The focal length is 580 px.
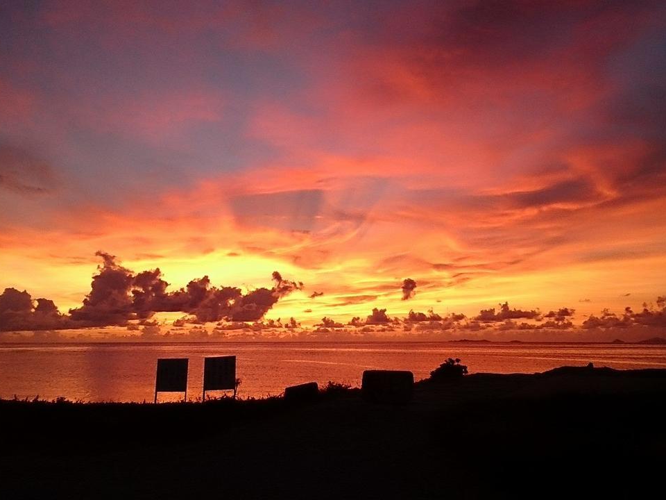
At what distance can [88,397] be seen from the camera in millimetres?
47264

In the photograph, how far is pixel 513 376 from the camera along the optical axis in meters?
28.6

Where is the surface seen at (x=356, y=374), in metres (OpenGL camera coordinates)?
(2.95, -15.80, -72.09)

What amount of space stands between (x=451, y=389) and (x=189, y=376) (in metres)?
56.1

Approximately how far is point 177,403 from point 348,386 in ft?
40.5

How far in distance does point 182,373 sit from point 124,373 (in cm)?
6576

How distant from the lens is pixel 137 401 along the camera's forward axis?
1718 inches

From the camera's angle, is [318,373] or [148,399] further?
[318,373]

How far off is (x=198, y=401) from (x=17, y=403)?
6262 millimetres

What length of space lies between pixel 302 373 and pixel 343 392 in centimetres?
5563

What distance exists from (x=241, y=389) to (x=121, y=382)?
1869 cm

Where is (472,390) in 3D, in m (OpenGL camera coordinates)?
(5.77, -5.88, -23.61)

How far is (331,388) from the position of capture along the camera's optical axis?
2494 centimetres

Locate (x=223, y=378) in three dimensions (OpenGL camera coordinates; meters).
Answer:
(-3.96, -4.70, -20.95)

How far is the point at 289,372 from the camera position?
8002cm

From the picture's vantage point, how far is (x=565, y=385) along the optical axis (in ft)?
66.1

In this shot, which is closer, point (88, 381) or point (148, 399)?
point (148, 399)

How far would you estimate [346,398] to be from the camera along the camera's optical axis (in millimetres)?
21264

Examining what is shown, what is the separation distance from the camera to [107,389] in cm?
5581

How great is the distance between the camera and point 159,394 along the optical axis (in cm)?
5256
